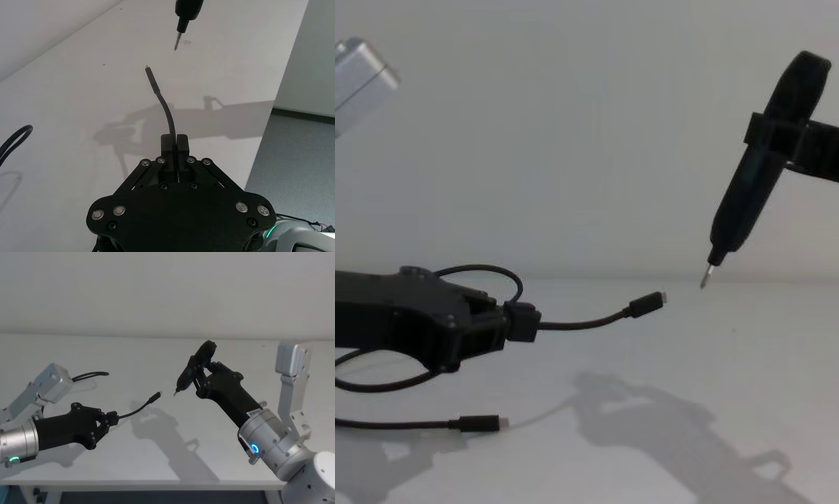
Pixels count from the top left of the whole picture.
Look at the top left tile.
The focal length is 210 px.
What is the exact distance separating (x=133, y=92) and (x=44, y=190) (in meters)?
0.224

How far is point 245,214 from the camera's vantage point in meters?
0.097

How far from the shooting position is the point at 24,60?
1.652 feet

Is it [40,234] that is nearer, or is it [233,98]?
[40,234]

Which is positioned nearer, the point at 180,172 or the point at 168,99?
the point at 180,172

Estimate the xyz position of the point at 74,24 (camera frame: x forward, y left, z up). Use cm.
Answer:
(60.8, 27.5, 30.6)

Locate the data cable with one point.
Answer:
(166,110)

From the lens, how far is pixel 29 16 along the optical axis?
49.0cm

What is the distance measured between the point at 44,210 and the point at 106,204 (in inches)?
9.62

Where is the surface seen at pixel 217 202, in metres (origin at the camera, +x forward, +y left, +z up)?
(0.103, -0.025, -0.038)

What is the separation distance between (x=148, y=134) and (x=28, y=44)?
417mm

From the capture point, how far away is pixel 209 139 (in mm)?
317

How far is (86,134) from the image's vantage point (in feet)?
1.153

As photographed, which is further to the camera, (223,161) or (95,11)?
(95,11)

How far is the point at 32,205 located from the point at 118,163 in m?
0.133

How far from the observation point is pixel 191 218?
0.096m

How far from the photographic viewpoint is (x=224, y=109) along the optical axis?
35.2 cm

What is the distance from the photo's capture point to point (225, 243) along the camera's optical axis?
8.6 centimetres
